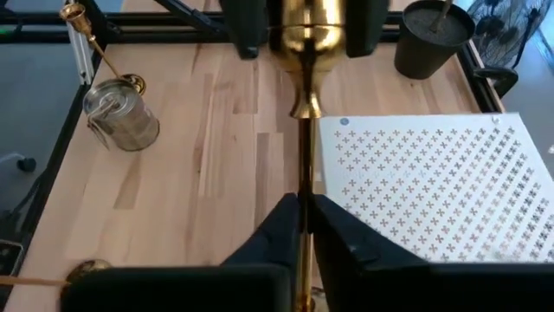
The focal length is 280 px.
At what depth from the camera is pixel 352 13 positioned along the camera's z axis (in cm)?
8.1

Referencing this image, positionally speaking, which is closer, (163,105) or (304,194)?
(304,194)

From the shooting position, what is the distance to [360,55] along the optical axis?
8.4 cm

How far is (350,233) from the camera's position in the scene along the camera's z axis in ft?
0.235

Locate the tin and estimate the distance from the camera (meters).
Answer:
(121, 114), 0.396 meters

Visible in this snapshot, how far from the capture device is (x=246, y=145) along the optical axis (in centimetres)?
47.4

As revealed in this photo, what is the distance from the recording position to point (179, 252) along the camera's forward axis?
392mm

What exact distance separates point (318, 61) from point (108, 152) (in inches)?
19.10

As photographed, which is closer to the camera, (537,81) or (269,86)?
(269,86)

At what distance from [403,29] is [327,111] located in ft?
0.628

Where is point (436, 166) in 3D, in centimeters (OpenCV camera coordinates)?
(15.8, 1.0, 28.6)

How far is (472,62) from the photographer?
541 mm

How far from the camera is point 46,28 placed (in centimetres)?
58.6

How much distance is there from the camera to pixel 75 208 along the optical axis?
1.375ft

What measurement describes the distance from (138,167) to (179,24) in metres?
0.331

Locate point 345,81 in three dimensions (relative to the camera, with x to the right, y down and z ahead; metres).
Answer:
(0.122, -0.144, 0.540)

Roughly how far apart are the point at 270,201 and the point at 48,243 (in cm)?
32.2

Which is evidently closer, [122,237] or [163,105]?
[122,237]
